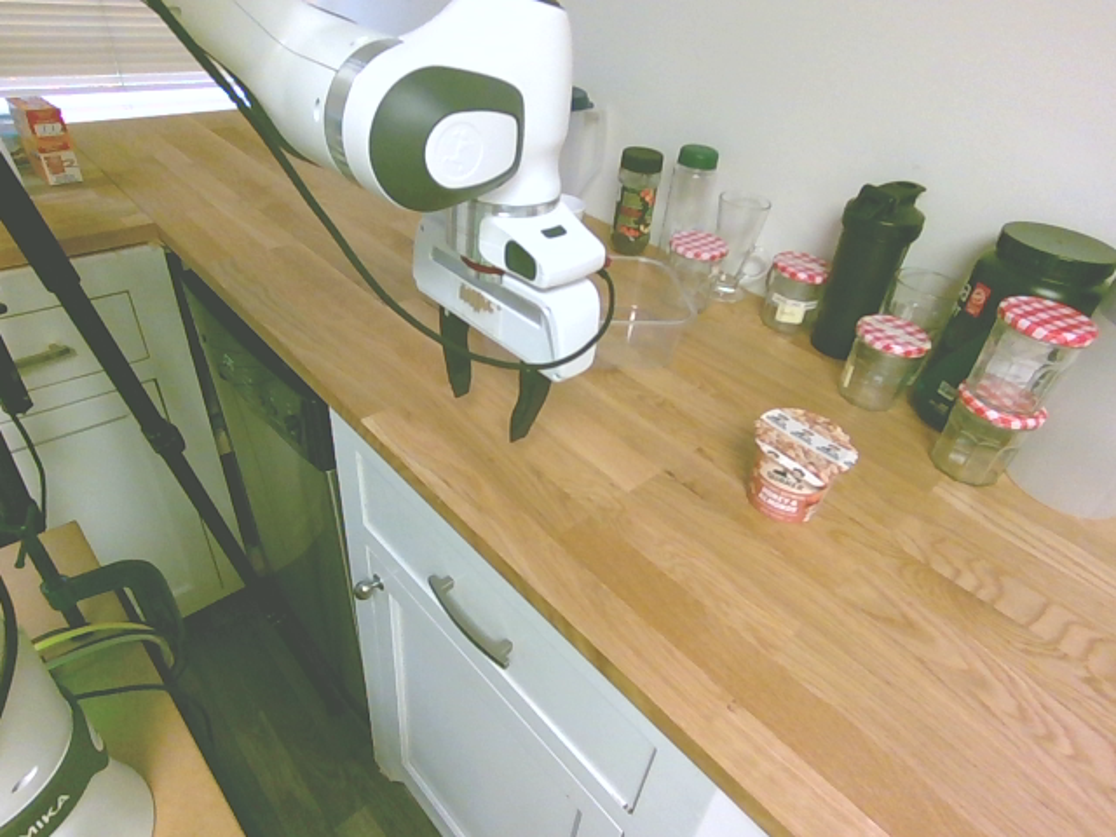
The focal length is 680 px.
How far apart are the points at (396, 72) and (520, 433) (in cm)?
31.6
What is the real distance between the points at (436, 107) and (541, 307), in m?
0.17
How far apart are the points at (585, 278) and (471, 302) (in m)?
0.12
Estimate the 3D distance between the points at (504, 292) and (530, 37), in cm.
18.3
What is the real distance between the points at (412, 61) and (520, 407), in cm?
28.7
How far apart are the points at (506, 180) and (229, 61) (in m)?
0.18
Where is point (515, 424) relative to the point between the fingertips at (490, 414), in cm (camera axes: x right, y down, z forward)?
2.6, 1.0, -4.2
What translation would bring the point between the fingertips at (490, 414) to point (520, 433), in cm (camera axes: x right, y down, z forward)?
3.0, 1.7, -3.7
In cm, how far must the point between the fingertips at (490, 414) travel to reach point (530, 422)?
5.4
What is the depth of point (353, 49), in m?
0.41
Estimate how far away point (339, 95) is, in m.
0.40
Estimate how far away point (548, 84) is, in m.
0.45
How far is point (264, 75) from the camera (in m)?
0.43
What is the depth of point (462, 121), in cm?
39.6
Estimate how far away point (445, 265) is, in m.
0.58
